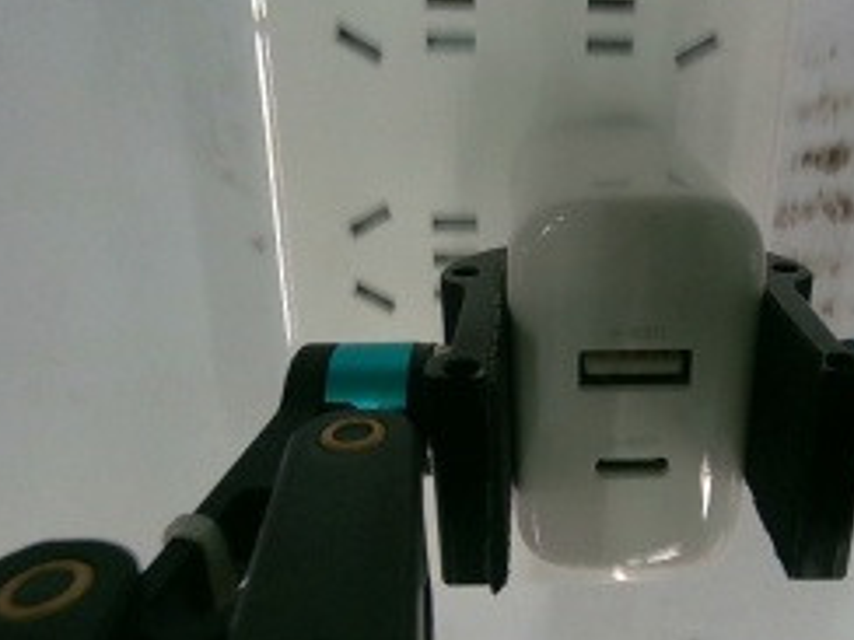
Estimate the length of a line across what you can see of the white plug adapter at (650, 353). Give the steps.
Physical size ≈ 3.0 cm
Edge pixels: (516, 353), (754, 353)
Apparent size = 754 − 516 = 238 px
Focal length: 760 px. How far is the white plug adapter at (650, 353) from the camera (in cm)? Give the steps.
Depth = focal length × physical size ÷ apparent size = 760 × 3.0 ÷ 238 = 9.6 cm
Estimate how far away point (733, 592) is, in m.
0.203
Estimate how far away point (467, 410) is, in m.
0.081
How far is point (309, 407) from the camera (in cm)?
8.7
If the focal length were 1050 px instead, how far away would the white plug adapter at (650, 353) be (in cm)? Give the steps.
Depth = focal length × physical size ÷ apparent size = 1050 × 3.0 ÷ 238 = 13.2 cm
